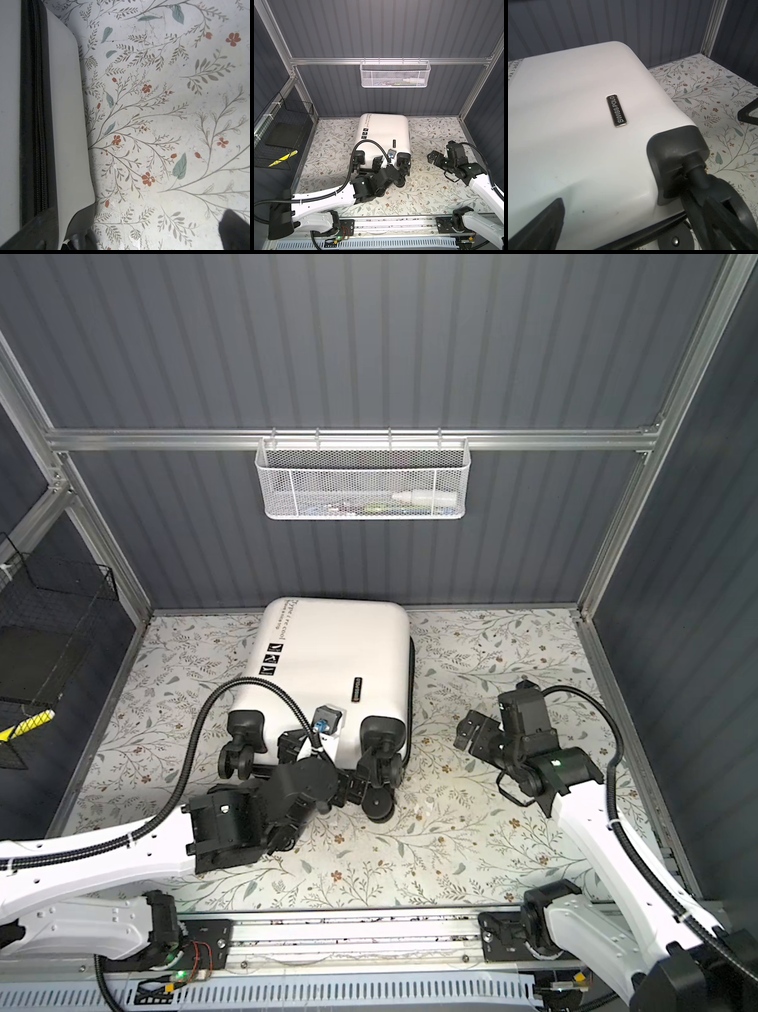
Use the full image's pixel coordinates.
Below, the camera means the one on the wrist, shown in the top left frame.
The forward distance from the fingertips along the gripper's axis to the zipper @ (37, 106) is 5.0 in.
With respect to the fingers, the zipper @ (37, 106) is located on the left.
